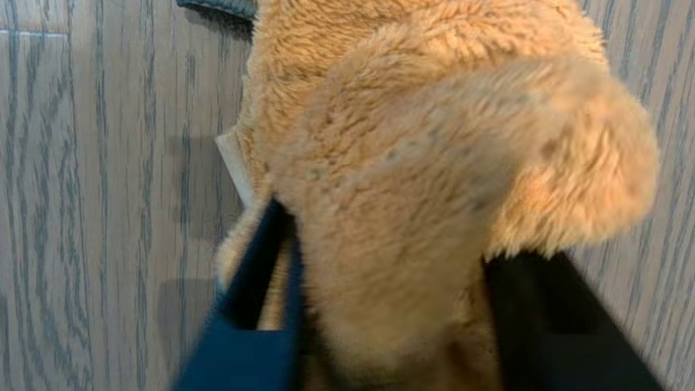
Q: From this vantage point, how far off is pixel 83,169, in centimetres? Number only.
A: 13.6
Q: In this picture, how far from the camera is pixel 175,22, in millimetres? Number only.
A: 128
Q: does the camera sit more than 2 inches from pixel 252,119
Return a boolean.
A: True
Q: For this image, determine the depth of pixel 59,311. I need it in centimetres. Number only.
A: 14.6
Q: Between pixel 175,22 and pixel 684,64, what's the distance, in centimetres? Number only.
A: 14.2
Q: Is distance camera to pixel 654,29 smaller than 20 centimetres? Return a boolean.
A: True
